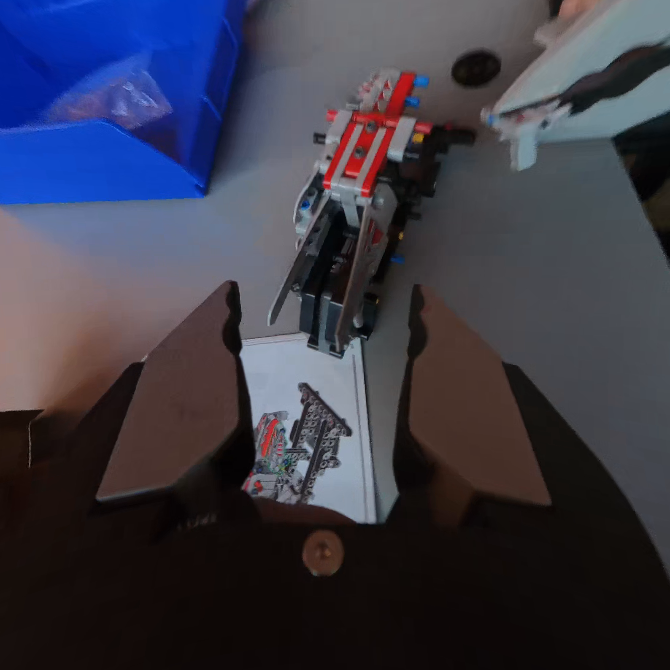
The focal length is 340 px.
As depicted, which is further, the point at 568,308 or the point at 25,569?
the point at 568,308

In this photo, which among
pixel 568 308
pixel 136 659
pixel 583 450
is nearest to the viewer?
pixel 136 659

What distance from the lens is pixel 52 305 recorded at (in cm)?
30.5

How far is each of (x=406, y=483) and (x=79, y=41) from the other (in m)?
0.53

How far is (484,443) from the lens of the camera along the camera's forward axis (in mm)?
72

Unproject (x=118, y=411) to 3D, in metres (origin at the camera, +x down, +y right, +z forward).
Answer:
(0.017, -0.049, 0.076)

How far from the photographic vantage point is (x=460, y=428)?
7.5cm

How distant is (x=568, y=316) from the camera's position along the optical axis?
0.21 m

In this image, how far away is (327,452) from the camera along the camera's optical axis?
0.23 meters

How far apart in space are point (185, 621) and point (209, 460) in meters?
0.03

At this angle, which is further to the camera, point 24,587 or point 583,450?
point 583,450

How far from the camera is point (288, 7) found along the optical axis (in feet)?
1.01

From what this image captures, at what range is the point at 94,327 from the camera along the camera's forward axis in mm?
289

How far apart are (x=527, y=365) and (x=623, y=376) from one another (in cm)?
4.9

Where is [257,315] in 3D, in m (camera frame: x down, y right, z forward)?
(-0.016, -0.060, 0.257)

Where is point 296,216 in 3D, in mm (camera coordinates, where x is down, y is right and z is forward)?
(-66, -21, 183)

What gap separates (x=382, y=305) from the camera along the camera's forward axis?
0.779 ft

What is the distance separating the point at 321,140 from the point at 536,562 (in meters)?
0.20

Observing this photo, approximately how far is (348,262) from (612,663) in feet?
0.53

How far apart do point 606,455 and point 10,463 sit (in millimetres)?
409

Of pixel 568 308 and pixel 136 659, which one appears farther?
pixel 568 308

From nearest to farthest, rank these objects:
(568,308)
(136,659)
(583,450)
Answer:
(136,659), (583,450), (568,308)

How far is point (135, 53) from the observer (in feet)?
1.06
